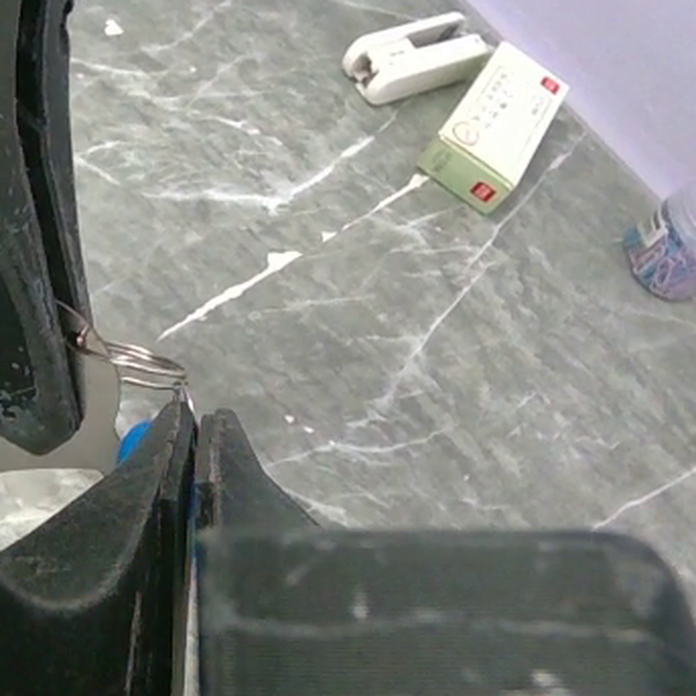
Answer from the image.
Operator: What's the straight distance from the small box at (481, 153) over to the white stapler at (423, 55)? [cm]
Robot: 8.3 cm
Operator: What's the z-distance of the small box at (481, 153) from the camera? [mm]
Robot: 473 mm
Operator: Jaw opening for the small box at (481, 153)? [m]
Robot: 0.054 m
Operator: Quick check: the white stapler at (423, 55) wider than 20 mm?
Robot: Yep
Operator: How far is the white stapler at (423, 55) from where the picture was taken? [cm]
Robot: 51.0 cm
